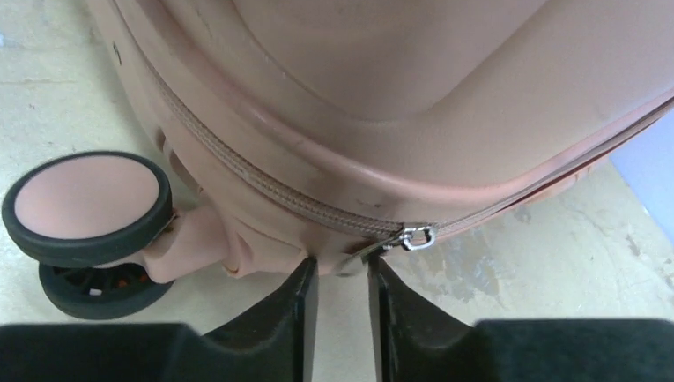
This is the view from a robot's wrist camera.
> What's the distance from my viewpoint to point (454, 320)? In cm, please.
8.4
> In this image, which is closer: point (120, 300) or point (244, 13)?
point (244, 13)
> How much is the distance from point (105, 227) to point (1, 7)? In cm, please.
16.9
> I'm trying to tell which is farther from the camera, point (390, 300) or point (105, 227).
point (105, 227)
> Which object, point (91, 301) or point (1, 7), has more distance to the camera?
point (1, 7)
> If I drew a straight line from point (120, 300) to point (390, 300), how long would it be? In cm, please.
11.8
